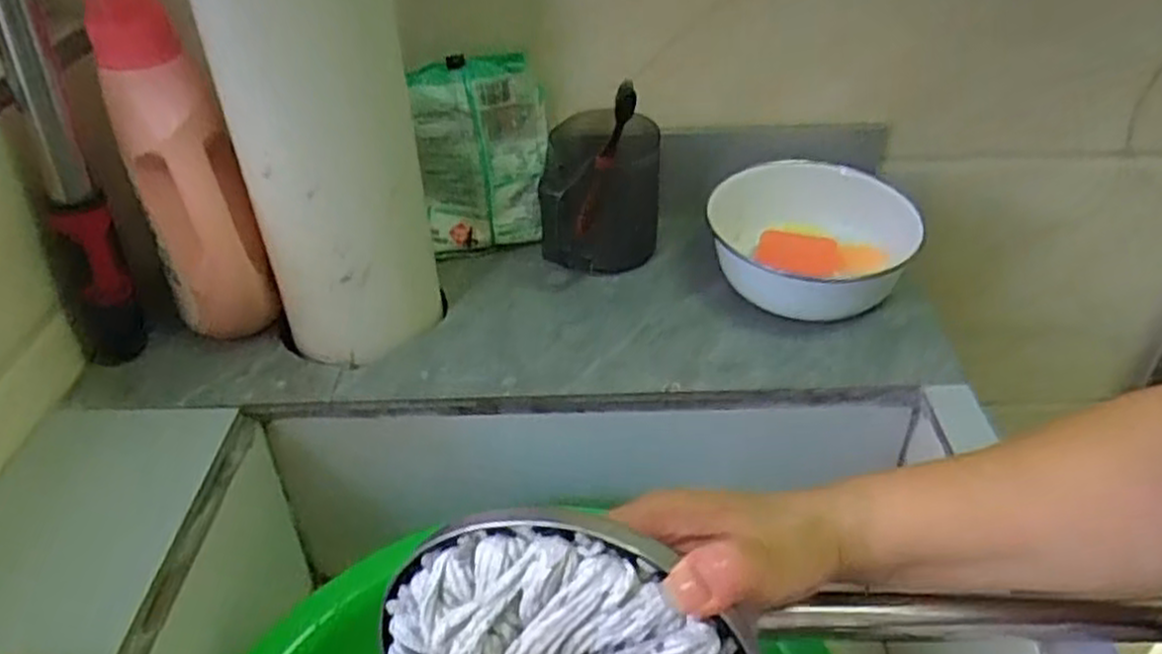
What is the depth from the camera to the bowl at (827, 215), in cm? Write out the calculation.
Edges: (710, 231), (925, 231)
Actual size across the line of sight ~ 16.5 cm
Size in pixels = 925 - 710 = 215 px
Focal length ~ 790 px
Distance = focal length * actual size / size in pixels = 790 * 16.5 / 215 = 60.6 cm
